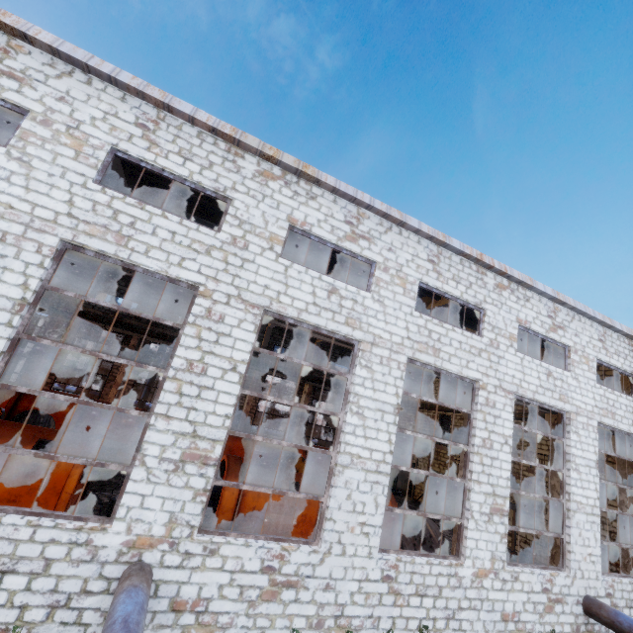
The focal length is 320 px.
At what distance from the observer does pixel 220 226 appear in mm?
8117

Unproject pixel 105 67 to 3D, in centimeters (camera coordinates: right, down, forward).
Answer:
(-496, -584, 743)

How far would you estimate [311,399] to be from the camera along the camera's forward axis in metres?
27.1

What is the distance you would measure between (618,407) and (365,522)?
1213cm

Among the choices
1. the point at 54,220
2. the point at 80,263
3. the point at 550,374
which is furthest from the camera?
the point at 80,263

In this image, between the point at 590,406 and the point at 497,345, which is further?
the point at 590,406

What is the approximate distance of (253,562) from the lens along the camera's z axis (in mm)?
6887

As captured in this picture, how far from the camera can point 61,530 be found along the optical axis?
5.82 metres

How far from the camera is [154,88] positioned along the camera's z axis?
7.82 meters

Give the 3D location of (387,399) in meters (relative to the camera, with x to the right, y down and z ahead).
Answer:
(1.99, 2.32, 8.89)

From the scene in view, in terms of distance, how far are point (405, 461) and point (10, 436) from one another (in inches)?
964

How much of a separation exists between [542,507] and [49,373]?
30.0 metres

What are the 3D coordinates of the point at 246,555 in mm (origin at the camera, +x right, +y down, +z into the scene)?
(-1512, 5180, 6863)

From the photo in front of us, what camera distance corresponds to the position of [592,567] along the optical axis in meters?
10.6

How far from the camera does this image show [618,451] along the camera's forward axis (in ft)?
45.5

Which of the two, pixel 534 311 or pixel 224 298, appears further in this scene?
pixel 534 311

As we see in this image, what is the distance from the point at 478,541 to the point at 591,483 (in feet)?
18.9

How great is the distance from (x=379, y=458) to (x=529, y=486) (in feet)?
46.2

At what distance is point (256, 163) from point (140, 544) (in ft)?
30.3

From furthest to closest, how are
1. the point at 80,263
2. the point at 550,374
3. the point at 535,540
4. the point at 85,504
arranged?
the point at 80,263 → the point at 535,540 → the point at 550,374 → the point at 85,504

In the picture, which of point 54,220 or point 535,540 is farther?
point 535,540

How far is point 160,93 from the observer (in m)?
7.84

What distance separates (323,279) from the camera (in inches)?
348
